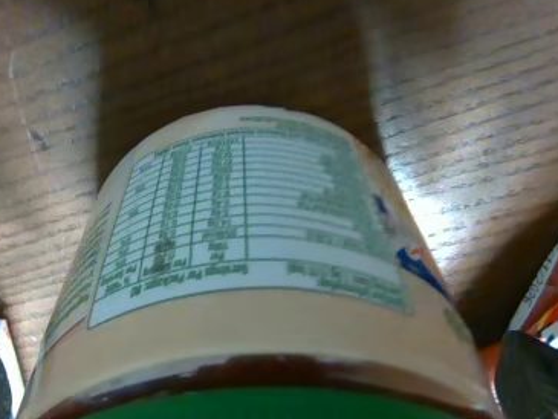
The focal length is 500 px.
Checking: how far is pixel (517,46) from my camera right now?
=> about 9.2cm
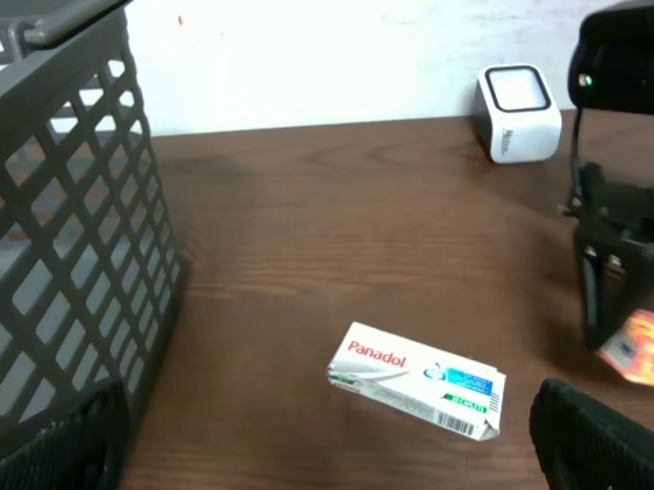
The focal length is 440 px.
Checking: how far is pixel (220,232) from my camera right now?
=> about 50.8cm
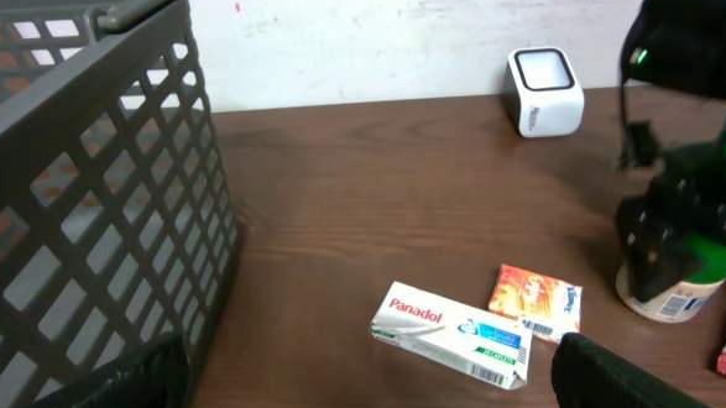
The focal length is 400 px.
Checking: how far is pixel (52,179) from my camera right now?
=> about 17.9cm
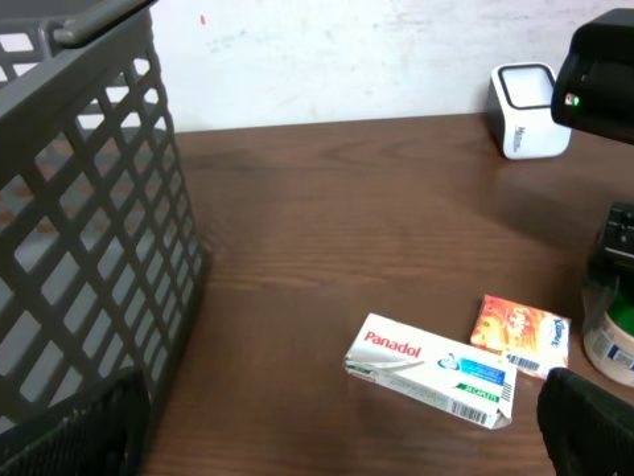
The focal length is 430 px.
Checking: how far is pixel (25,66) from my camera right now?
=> about 36.4cm
